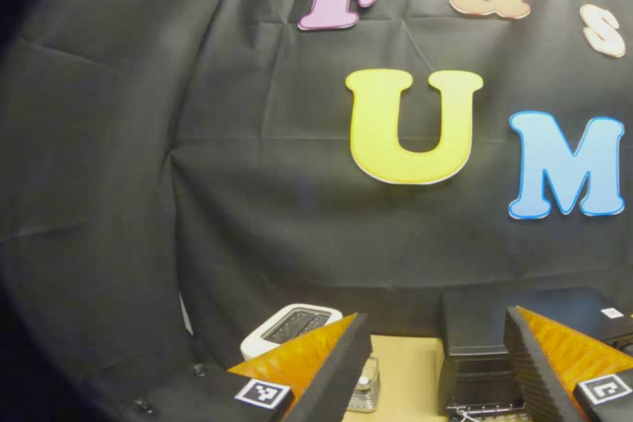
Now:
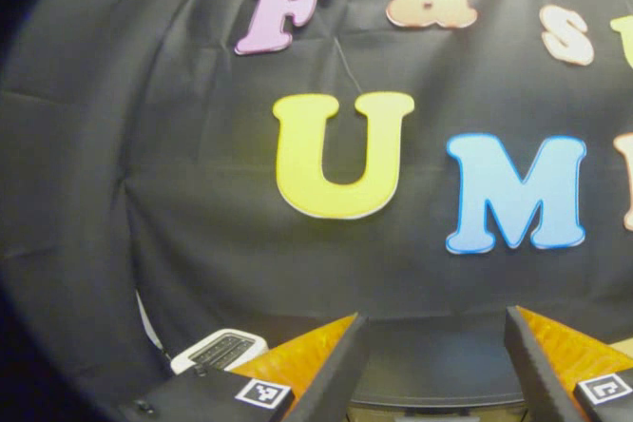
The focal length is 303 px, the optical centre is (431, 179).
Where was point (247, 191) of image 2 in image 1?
[315, 159]
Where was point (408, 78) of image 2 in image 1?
[473, 59]
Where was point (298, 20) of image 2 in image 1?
[364, 1]
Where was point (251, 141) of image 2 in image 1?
[319, 111]
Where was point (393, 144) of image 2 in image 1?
[465, 117]
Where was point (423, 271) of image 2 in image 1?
[487, 236]
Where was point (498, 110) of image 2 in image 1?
[550, 92]
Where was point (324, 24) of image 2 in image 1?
[388, 7]
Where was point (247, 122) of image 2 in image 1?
[314, 93]
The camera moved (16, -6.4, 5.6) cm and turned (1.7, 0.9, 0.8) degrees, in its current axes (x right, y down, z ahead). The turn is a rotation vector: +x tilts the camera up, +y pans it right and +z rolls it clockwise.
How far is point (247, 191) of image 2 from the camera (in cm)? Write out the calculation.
Match in image 1: (315, 159)
Lens distortion: too large to triangulate
Depth: about 66.3 cm
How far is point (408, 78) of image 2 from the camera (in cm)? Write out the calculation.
Match in image 1: (473, 59)
Lens distortion: too large to triangulate
Depth: about 75.3 cm
